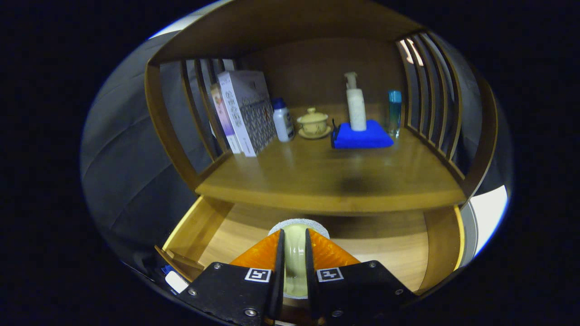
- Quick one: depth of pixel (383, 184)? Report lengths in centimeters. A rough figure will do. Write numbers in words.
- twenty centimetres
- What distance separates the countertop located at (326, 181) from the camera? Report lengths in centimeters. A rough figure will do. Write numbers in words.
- twenty-four centimetres
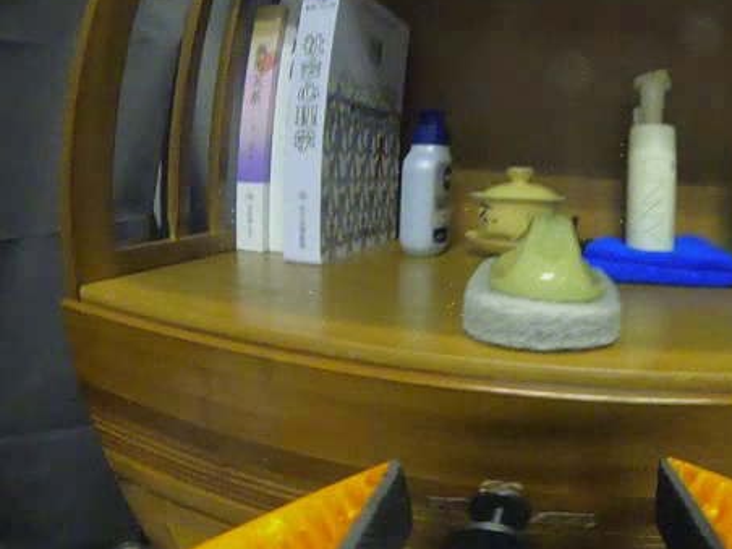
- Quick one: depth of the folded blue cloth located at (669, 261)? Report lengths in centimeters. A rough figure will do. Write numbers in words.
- thirty-three centimetres
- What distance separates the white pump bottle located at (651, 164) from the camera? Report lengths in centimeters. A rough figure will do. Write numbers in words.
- forty centimetres
